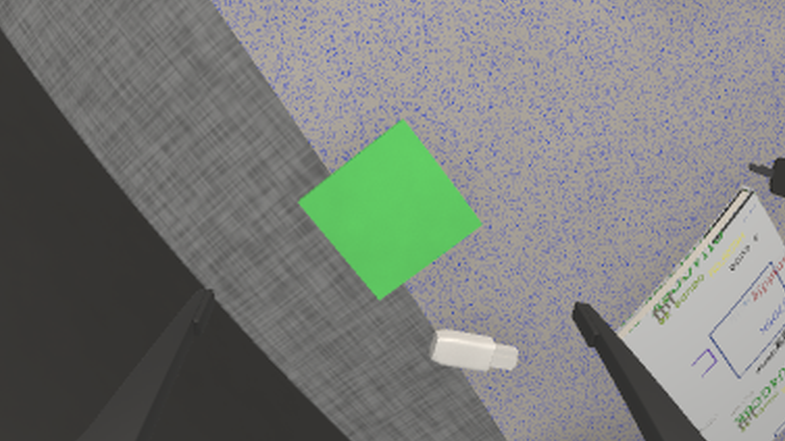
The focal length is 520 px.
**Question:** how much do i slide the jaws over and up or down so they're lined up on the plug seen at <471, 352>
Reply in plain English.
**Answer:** Shift it 50 millimeters to the right and 87 millimeters down.

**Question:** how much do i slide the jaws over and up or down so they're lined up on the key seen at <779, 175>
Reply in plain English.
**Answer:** Shift it 251 millimeters to the right and 13 millimeters up.

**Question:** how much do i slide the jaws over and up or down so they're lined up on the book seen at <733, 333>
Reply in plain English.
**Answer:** Shift it 230 millimeters to the right and 85 millimeters down.

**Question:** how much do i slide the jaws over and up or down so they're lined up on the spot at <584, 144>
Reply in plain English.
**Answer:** Shift it 105 millimeters to the right and 19 millimeters up.

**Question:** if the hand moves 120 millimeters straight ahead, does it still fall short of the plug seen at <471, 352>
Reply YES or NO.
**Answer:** NO

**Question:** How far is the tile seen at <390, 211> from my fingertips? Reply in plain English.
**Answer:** Close to 109 millimeters.

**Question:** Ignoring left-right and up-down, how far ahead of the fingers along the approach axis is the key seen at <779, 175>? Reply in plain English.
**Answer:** Approx. 114 millimeters.

